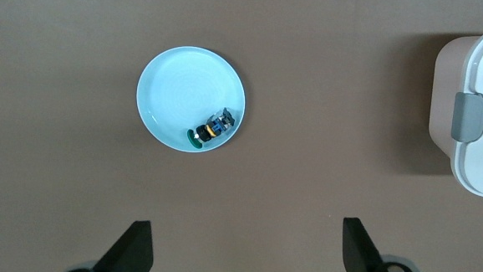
[request] How far is the blue plate located at [188, 83] in front of your fingers, counting only the gripper's forward direction?
[reply] about 15.8 inches
[request] How far laterally do the gripper fingers have to travel to be aligned with the blue plate located at [188, 83]?
[reply] 5.2 inches left
[request] Looking through the wrist camera, do I go up or down to face the blue plate located at [188, 83] head-on?
[reply] up
